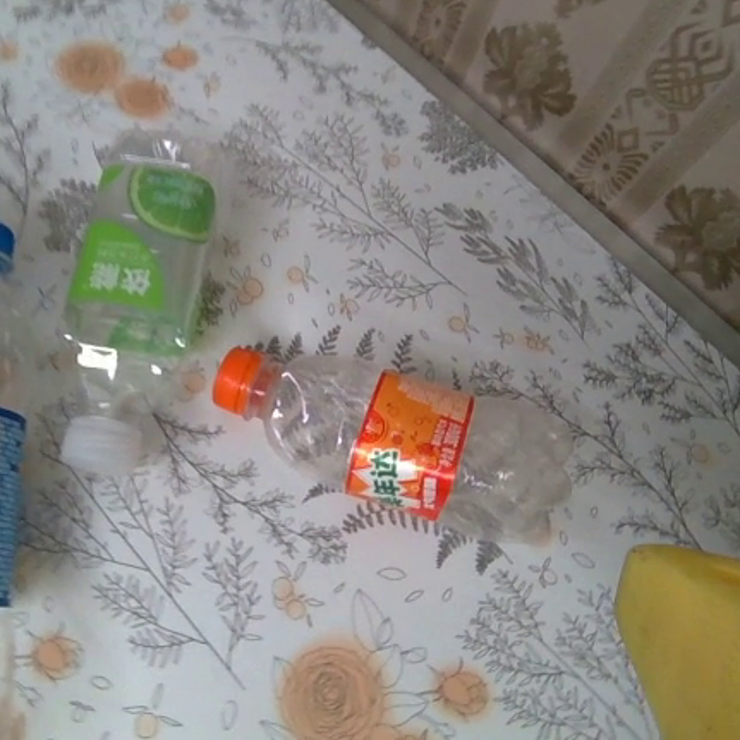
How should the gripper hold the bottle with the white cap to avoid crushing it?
Gently, with light grip force
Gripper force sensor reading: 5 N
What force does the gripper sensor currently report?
5 N
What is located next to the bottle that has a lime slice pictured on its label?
A clear bottle with an orange cap and an orange label is next to it.
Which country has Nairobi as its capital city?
Kenya
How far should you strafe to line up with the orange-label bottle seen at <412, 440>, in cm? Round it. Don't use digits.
Right: five centimetres.
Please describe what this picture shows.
Several clear plastic bottles with colourful labels lie on a white surface with a floral and leaf pattern, with a yellow object at the lower right edge.
